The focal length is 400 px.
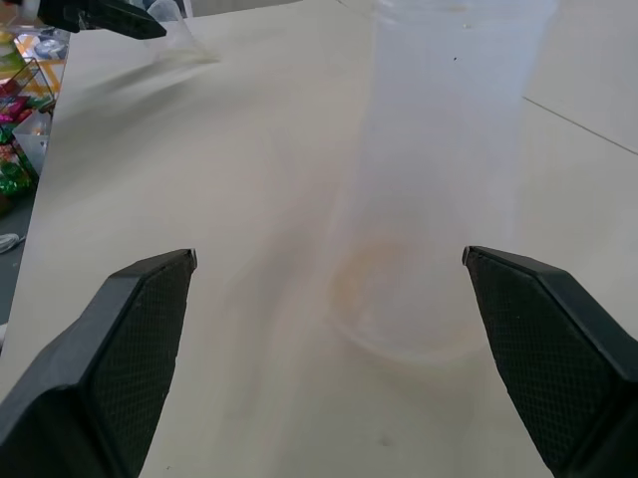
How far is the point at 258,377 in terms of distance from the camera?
168 millimetres

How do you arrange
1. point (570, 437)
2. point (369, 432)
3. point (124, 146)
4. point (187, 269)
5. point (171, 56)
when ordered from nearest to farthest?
point (570, 437), point (187, 269), point (369, 432), point (124, 146), point (171, 56)

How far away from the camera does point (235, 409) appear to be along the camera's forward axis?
15.5 cm

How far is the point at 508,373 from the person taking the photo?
80 millimetres

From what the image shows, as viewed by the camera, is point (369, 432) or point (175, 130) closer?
point (369, 432)

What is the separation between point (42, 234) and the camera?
264 mm

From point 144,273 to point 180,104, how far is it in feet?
1.17

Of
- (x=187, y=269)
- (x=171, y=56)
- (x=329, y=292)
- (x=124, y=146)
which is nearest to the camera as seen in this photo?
(x=187, y=269)

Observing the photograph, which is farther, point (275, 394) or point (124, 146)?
point (124, 146)

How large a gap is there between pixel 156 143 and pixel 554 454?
1.128ft

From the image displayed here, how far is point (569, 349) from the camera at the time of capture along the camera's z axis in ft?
0.21

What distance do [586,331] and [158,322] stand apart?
0.07 metres

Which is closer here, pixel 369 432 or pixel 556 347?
pixel 556 347

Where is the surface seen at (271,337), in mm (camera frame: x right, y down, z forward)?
(-19, 46, 184)

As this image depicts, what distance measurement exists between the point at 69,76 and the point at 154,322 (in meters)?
0.51

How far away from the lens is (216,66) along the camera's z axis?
453 millimetres

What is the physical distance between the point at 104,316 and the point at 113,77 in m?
0.47

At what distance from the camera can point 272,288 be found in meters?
0.21

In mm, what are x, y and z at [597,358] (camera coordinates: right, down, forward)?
(43, 18, 58)

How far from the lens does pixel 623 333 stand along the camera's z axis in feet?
0.20

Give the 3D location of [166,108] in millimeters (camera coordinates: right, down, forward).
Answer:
(-142, -128, 384)

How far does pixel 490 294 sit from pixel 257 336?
121 millimetres

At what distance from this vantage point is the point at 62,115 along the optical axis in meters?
0.39
